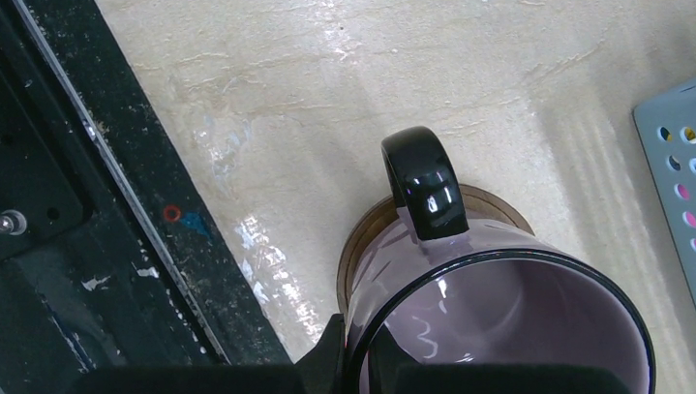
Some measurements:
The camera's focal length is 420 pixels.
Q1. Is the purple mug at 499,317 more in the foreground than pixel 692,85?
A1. yes

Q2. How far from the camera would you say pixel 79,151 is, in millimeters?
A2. 219

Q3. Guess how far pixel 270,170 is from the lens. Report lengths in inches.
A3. 8.7

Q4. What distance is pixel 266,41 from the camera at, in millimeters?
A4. 211

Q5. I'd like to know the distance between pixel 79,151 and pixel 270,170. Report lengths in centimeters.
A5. 9.7

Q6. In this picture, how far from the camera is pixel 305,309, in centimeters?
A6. 23.1

